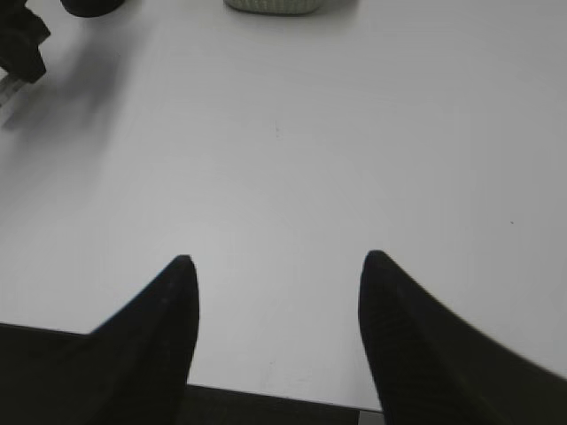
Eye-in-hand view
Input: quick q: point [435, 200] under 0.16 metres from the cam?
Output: no
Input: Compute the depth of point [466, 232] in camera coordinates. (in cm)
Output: 36.2 centimetres
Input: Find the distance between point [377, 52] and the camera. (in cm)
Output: 46.4 centimetres
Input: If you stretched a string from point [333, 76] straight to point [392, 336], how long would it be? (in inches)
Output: 15.3 inches
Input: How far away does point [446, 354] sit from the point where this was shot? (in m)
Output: 0.073 metres
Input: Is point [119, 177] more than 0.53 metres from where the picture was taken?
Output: no
